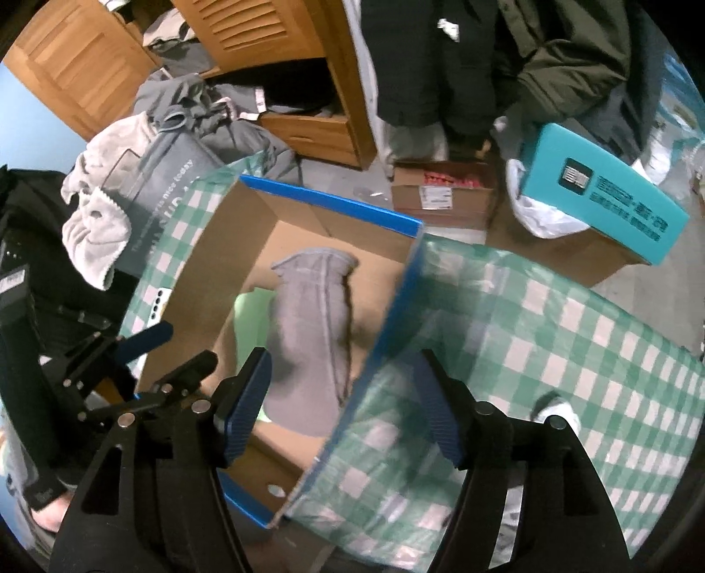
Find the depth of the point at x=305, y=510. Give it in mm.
246 millimeters
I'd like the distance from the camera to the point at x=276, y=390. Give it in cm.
27.3 centimeters
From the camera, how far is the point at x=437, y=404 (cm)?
8.6 centimeters
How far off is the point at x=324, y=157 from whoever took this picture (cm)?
82.7 centimeters
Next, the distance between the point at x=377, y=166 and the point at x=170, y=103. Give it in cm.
68.3 centimeters
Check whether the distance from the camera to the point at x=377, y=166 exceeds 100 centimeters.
no
